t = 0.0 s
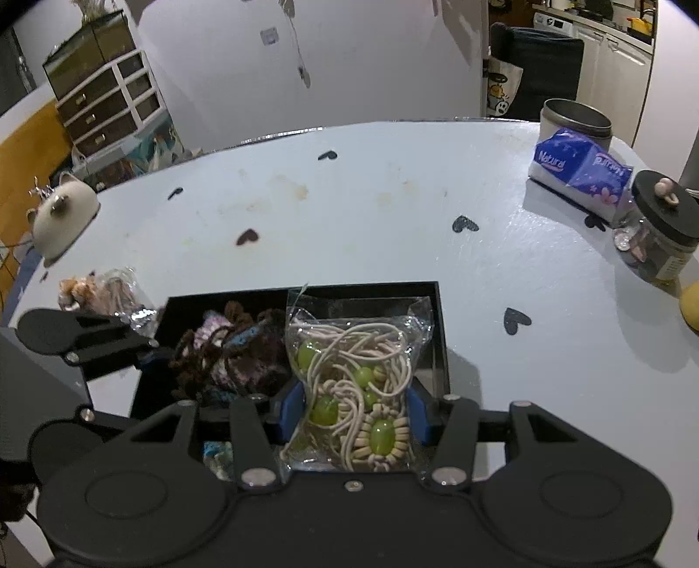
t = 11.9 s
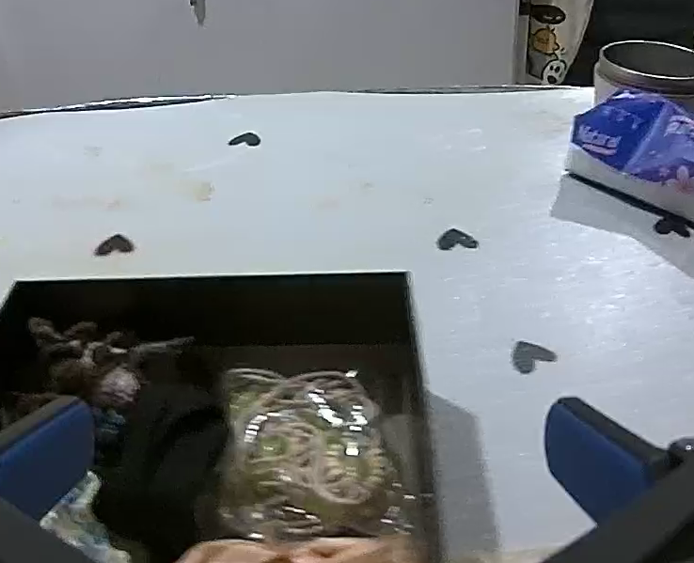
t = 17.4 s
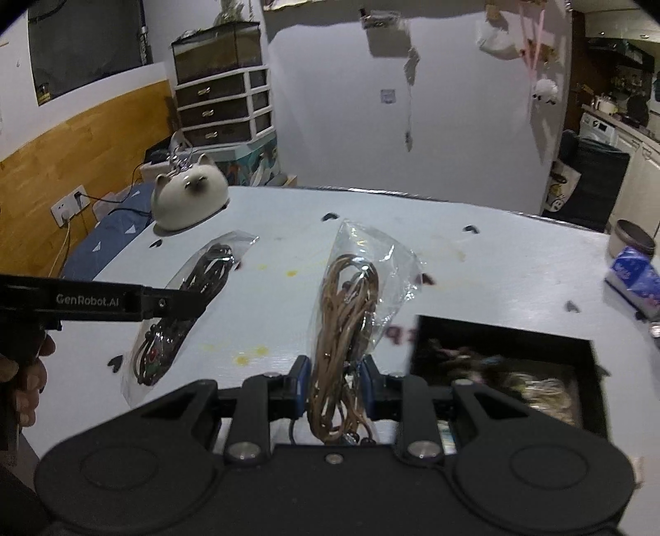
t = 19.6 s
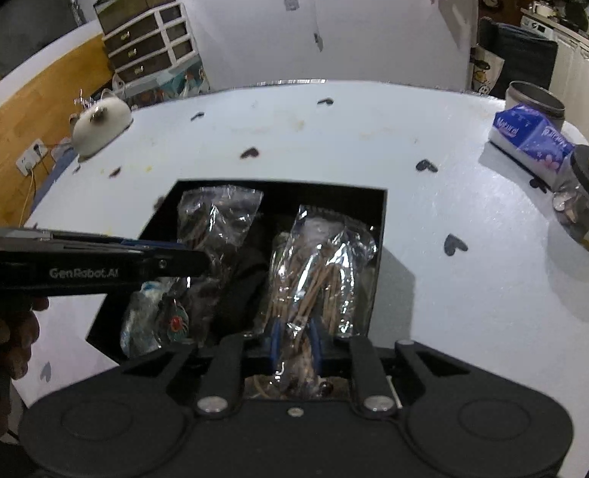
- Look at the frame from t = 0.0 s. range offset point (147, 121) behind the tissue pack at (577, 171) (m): 0.55
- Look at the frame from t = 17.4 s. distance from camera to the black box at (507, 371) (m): 0.27
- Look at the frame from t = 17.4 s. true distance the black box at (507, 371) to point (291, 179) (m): 1.22
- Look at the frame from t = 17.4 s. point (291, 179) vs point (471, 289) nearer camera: point (471, 289)
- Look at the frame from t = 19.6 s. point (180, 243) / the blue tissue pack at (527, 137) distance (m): 0.41
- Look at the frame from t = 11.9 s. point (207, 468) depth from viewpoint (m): 0.26
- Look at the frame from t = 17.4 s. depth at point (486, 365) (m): 0.25
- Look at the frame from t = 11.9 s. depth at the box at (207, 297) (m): 0.33
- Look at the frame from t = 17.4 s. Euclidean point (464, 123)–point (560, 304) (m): 0.87
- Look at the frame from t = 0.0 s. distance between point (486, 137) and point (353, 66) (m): 0.71
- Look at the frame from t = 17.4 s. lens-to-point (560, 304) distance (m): 0.36
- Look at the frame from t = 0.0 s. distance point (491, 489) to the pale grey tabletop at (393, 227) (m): 0.29
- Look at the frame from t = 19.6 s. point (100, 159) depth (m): 0.53
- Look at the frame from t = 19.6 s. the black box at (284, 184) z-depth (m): 0.23
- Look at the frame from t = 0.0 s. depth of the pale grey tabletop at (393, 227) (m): 0.32
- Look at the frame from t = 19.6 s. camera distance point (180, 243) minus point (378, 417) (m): 0.15
